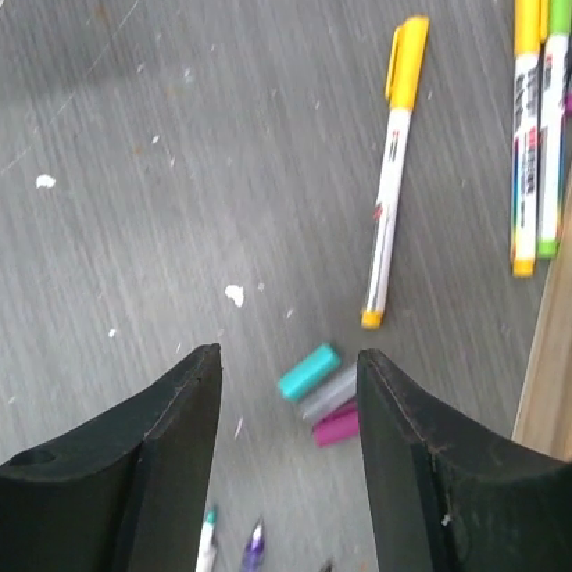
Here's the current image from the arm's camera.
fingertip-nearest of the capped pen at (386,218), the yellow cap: the capped pen
